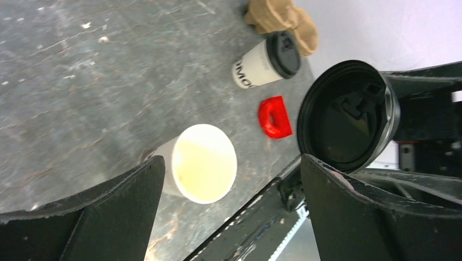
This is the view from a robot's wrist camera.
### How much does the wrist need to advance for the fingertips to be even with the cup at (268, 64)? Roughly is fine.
27 cm.

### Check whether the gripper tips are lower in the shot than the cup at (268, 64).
Yes.

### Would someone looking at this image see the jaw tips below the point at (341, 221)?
No.

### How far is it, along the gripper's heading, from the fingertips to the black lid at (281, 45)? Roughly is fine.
29 cm.

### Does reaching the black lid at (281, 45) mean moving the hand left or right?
Right.

